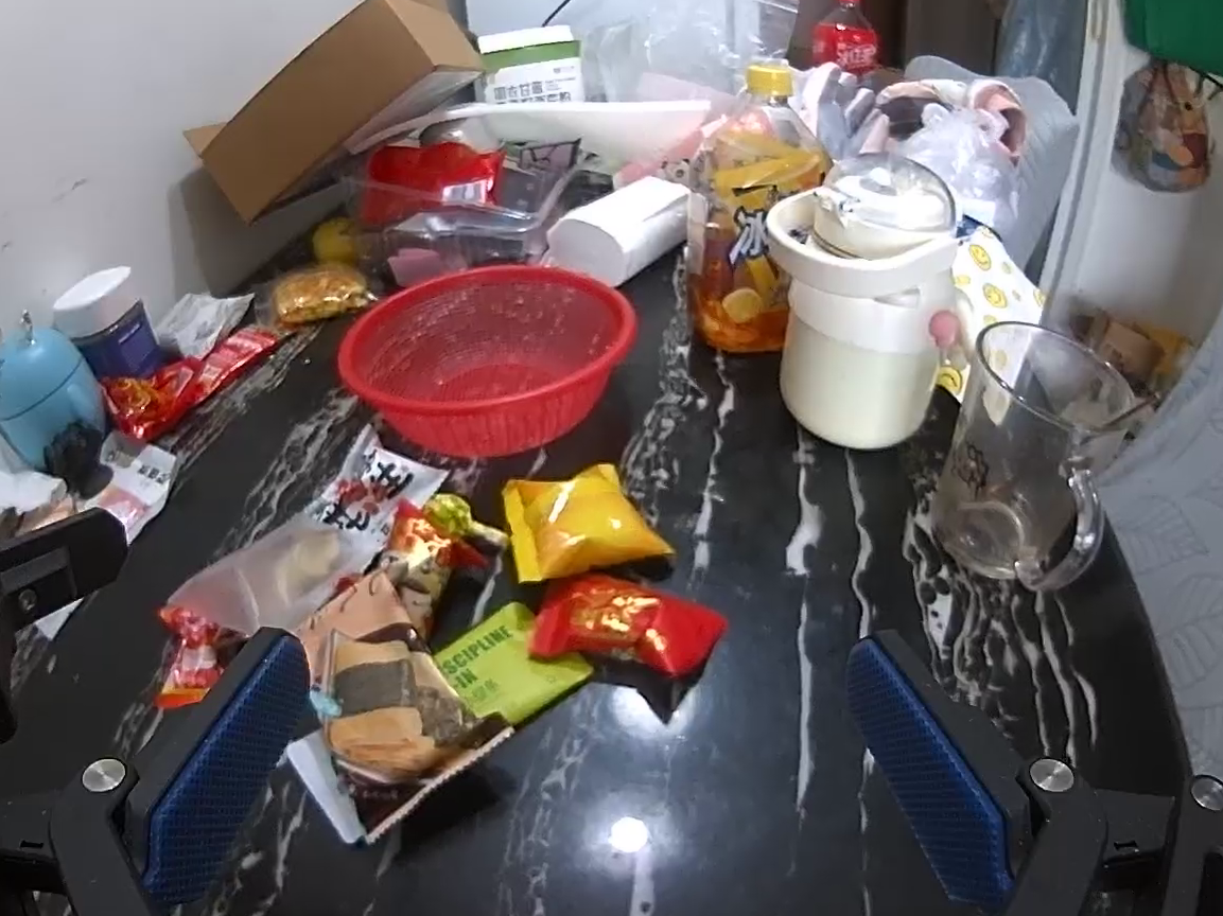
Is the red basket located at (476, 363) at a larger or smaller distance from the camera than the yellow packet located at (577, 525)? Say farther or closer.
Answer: Farther.
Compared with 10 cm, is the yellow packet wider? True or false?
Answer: False.
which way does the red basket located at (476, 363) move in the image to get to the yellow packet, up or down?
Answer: Down.
